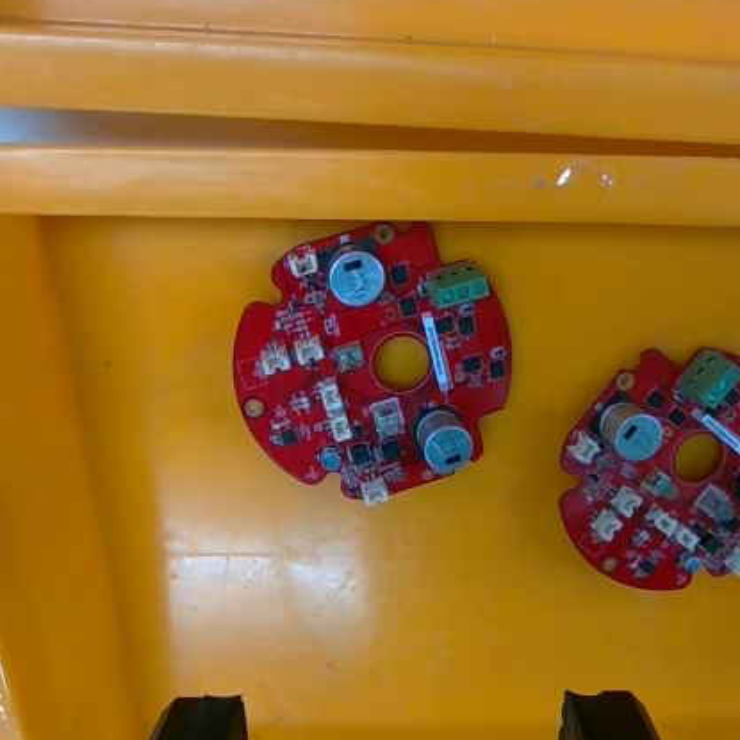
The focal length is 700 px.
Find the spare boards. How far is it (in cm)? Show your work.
Pixel: (371, 362)
Opposite edges: (242, 408), (504, 314)
Apparent span = √((504 − 242)² + (408 − 314)²) = 278 px
Physical span ≈ 9.0 cm
Distance = focal length × physical span ÷ apparent span = 700 × 9.0 ÷ 278 = 22.7 cm
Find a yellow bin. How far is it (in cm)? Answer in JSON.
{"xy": [104, 459], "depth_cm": 24.9}
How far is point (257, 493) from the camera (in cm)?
25.6
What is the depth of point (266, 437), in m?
0.23
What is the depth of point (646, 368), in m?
0.24
